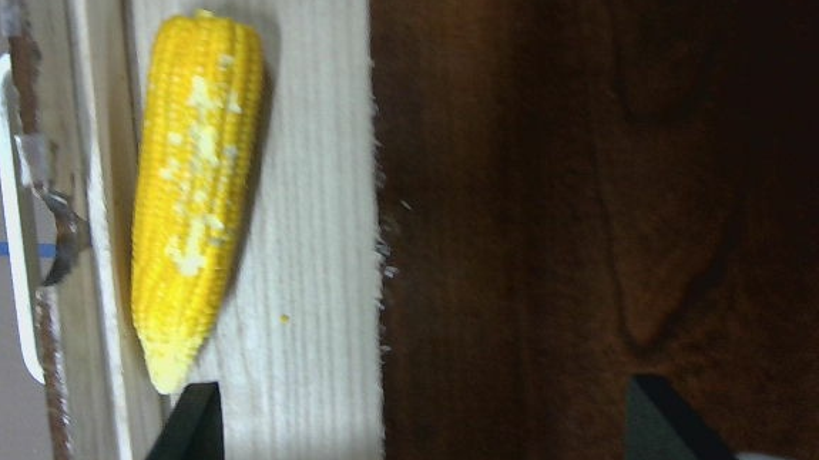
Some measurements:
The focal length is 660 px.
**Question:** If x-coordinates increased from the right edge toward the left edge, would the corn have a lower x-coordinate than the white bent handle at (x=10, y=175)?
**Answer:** Yes.

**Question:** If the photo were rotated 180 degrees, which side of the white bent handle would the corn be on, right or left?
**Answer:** Left.

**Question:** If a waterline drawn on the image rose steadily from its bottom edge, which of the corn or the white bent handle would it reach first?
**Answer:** The white bent handle.

